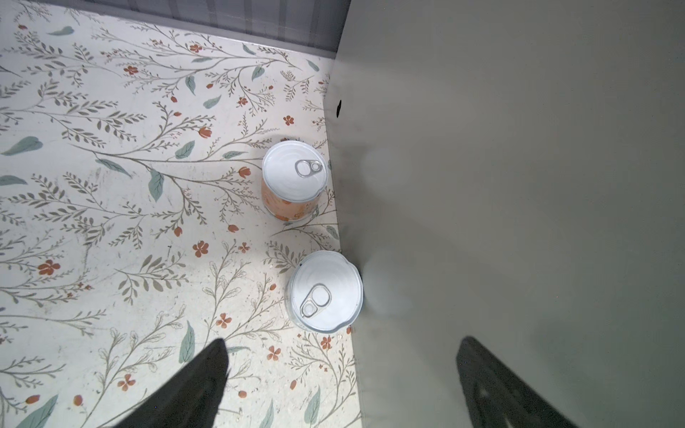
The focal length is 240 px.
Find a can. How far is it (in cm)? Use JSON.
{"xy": [293, 165], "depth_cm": 27.8}
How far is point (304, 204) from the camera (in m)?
0.27
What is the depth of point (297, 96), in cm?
39.3
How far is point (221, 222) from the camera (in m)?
0.29
